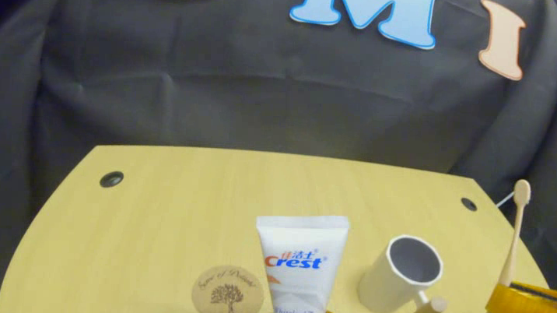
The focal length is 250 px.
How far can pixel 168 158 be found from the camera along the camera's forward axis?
2.067ft

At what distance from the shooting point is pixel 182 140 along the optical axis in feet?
2.475

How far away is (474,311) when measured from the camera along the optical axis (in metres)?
0.252

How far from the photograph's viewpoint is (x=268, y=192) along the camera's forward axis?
542 millimetres

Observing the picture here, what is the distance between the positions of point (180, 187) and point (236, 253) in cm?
23.6

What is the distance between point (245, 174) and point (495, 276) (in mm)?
661

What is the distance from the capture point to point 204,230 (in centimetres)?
41.5

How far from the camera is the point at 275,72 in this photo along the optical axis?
26.24 inches

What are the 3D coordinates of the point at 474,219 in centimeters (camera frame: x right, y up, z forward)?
(56.1, -17.3, 52.9)

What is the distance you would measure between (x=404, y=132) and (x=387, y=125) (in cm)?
6.4

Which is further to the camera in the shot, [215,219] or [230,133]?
[230,133]

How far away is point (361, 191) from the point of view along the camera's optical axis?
588mm

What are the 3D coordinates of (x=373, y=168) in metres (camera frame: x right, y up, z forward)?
(0.285, -0.034, 0.711)

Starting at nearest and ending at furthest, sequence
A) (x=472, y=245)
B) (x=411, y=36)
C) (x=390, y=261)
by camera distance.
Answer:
(x=390, y=261)
(x=472, y=245)
(x=411, y=36)

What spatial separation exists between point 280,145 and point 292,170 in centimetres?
15.1

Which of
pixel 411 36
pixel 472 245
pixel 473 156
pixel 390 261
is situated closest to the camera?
pixel 390 261

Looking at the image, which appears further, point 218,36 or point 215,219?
point 218,36

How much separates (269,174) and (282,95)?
10.48 inches

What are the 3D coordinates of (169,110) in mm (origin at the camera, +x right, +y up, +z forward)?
(-332, 171, 711)

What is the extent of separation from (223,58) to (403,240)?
66.0 centimetres

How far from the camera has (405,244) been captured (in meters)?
0.281

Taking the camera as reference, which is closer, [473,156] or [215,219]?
[215,219]

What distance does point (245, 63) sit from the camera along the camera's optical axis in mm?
657
